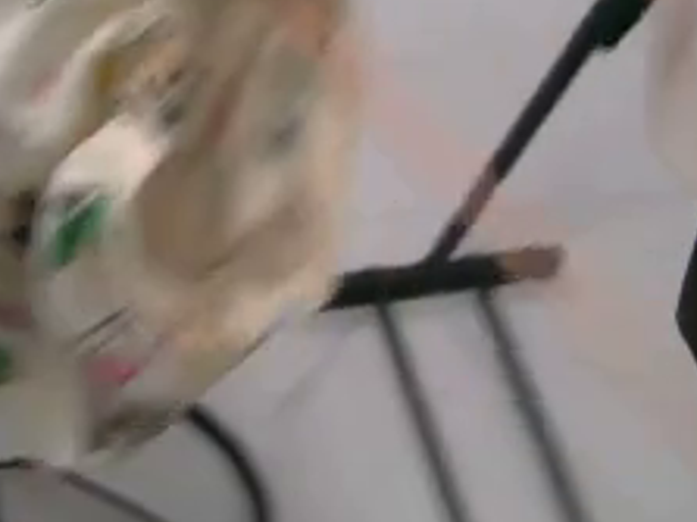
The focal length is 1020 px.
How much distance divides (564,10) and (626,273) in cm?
47.5

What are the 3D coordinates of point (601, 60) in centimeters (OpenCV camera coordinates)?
(38.6, -30.9, 161.6)

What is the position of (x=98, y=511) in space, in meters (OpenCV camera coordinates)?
(-0.203, 0.202, 0.800)

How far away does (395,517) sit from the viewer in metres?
1.142

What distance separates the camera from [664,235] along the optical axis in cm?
147.3

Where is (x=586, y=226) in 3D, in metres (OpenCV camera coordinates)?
(0.323, -0.047, 1.444)

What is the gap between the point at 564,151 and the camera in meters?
1.502

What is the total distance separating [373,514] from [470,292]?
0.330 meters

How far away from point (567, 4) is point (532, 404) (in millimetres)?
716

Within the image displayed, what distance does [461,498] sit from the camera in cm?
117.6

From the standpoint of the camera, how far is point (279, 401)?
1170 millimetres

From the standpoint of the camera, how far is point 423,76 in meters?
1.499

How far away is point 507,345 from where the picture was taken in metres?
1.301

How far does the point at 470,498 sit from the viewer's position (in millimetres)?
1180

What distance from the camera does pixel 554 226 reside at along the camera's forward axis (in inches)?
56.20
